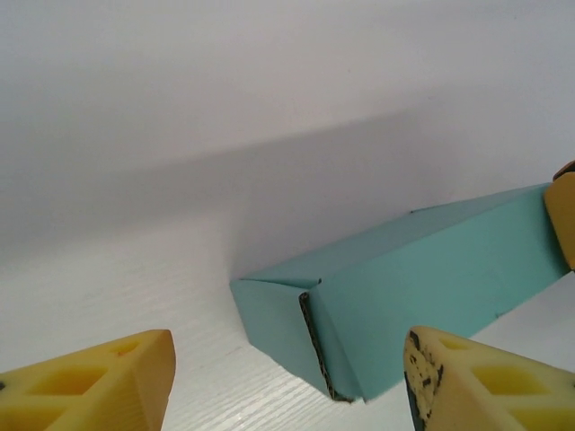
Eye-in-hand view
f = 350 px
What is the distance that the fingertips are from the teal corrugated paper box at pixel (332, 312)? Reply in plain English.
1.1in from the fingertips.
